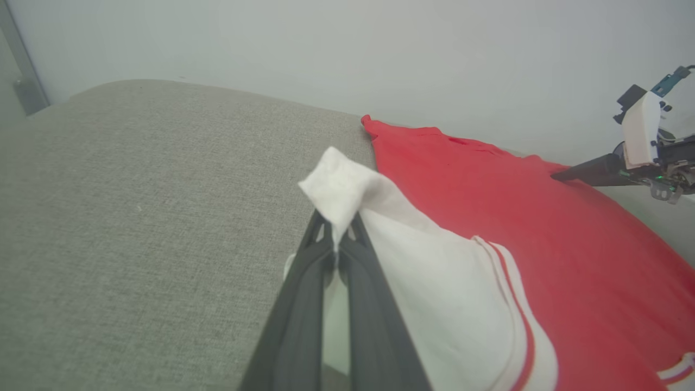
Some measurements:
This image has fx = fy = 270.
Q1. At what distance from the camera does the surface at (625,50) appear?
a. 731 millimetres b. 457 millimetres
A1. b

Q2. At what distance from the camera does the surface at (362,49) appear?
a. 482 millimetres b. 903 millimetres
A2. a

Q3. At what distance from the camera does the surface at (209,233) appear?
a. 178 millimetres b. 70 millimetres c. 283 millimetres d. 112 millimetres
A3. a

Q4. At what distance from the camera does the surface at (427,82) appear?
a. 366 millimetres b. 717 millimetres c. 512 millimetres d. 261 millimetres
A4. c

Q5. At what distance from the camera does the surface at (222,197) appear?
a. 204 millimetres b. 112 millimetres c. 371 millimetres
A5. a

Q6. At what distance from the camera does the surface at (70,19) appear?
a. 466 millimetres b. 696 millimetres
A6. a

